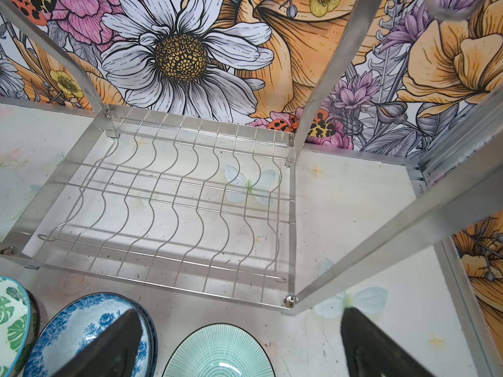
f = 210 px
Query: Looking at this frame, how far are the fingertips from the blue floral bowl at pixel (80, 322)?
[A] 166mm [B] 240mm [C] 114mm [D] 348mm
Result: [B] 240mm
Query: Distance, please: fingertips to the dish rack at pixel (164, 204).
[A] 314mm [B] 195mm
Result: [A] 314mm
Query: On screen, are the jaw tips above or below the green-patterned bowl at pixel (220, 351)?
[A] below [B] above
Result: [B] above
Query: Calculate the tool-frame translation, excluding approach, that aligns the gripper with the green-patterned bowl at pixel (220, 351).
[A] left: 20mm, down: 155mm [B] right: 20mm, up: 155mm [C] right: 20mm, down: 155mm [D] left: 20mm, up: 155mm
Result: [A] left: 20mm, down: 155mm
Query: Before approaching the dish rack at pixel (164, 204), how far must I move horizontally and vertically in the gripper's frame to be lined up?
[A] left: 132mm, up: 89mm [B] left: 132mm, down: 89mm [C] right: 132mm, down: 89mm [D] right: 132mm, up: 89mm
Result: [B] left: 132mm, down: 89mm
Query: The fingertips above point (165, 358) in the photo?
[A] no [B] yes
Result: [B] yes
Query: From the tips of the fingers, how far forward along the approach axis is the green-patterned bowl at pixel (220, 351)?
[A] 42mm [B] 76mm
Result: [B] 76mm
